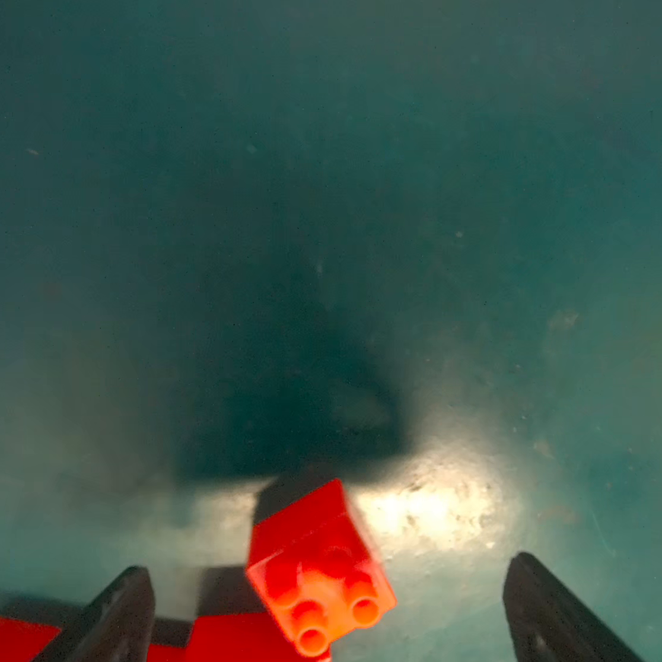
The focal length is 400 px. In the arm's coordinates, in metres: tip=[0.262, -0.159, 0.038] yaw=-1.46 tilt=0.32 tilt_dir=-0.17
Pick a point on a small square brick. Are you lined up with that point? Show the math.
Small square brick: pixel (320, 576)
Spot straight below the gripper: (315, 524)
Offset right in the picture ~ 0.001 m
Offset up in the picture ~ -0.011 m
Picture right, in the arm's axes = (cos(yaw), sin(yaw)) = (cos(-1.46), sin(-1.46)) = (0.111, -0.994)
Picture up, in the arm's axes = (-sin(yaw), cos(yaw)) = (0.994, 0.111)
Move = offset right * picture right + offset up * picture up = 0.001 * (0.111, -0.994) + (-0.011) * (0.994, 0.111) = (-0.011, -0.002) m
Target = tip + move = (0.262, -0.159) + (-0.011, -0.002) = (0.251, -0.161) m
Distance to move = sqrt((-0.011)**2 + (-0.002)**2) = 0.011 m
Lined up (within 0.02 m)? 0.011 < 0.02, so yes
